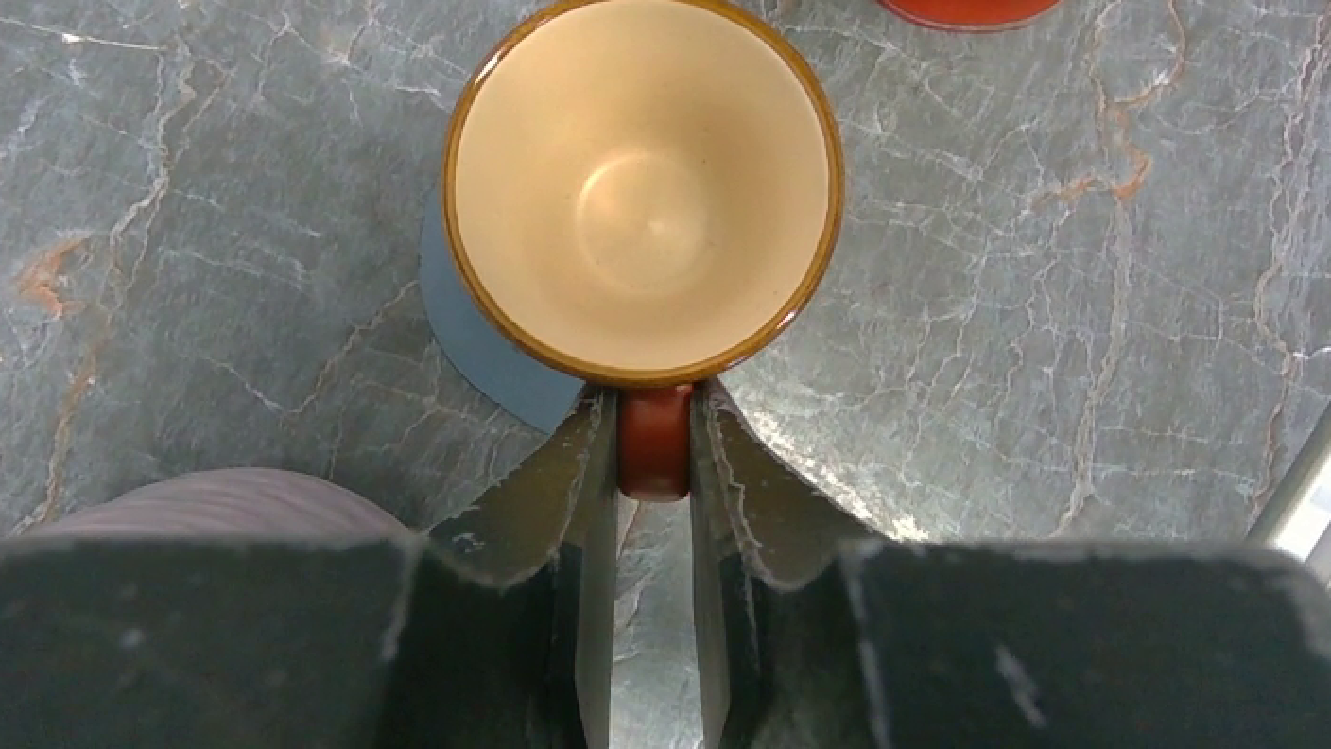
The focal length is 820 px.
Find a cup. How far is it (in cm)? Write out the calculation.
Location: (641, 180)
Edge pixels: (533, 356), (749, 16)
Span in pixels = sqrt((749 - 533)^2 + (356 - 16)^2) = 403 px
Physical span: about 6.3 cm
Distance from the camera = focal length * physical span / span in pixels = 820 * 6.3 / 403 = 12.8 cm
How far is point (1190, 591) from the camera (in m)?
0.03
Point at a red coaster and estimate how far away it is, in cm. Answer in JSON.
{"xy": [965, 0], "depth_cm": 20.1}
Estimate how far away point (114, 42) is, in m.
0.18
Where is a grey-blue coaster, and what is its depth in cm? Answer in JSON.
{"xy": [530, 388], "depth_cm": 18.6}
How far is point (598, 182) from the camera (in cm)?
13.3
